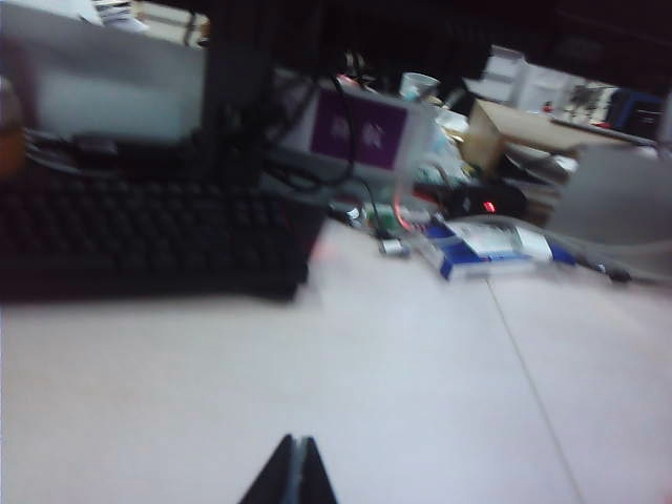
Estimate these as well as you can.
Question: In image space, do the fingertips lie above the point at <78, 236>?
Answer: No.

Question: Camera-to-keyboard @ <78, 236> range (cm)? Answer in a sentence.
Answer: That's 41.0 cm.

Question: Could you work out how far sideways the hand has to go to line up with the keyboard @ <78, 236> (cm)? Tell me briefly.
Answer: Maybe 22.2 cm left.

